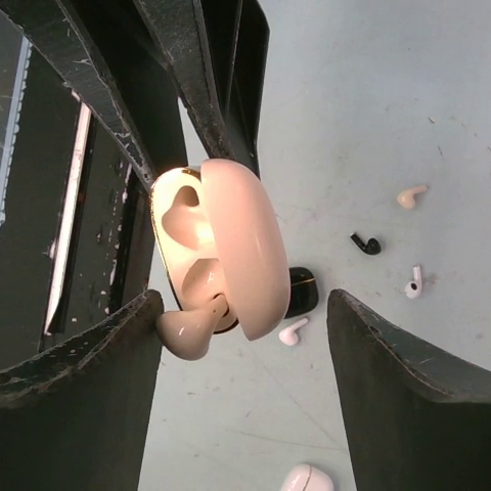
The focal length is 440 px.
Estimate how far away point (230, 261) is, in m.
0.11
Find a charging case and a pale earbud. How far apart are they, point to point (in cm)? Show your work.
Charging case: at (214, 215), depth ≈ 11.2 cm
Pale earbud: at (186, 326), depth ≈ 12.7 cm
Difference in the image plane ≈ 3.2 cm
Depth difference = 12.7 - 11.2 = 1.5 cm
Total distance = √(difference in the image plane² + depth difference²) = √(3.2² + 1.5²) = 3.5 cm
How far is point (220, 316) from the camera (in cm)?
13.4
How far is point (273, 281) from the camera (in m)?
0.12
